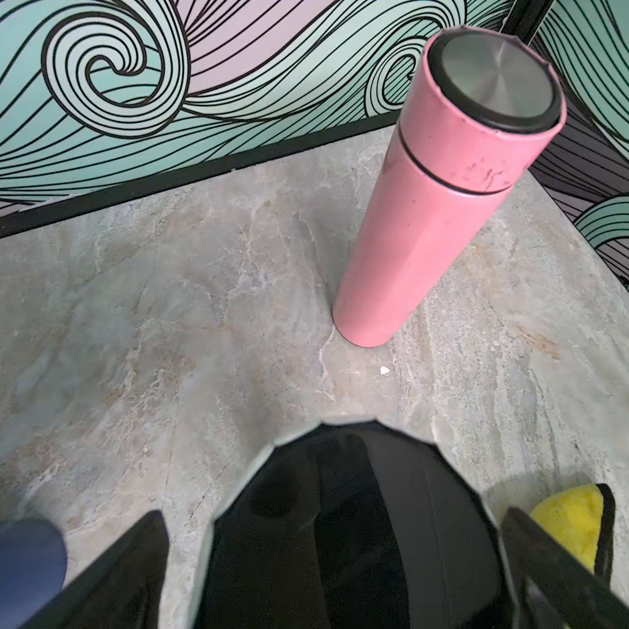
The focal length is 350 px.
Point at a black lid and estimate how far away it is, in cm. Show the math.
Position in the image: (488, 73)
Edges: (428, 63), (560, 96)
Size in the image = sqrt((560 - 428)^2 + (96 - 63)^2) = 136 px
Real size ≈ 5.4 cm
Depth = focal length * real size / size in the image = 350 * 5.4 / 136 = 13.9 cm
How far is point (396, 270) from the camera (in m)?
0.218
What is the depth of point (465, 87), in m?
0.135
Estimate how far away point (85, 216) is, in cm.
33.4
